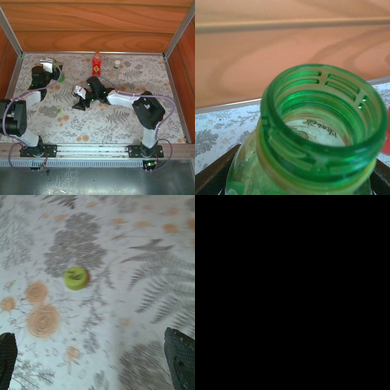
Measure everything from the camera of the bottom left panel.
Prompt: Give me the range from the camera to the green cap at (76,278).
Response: Relative to the camera, the green cap at (76,278) sits at a depth of 23.1 centimetres.

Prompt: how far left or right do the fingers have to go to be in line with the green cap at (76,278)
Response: The left/right displacement of the green cap at (76,278) relative to the tool tip is 1.6 centimetres left.

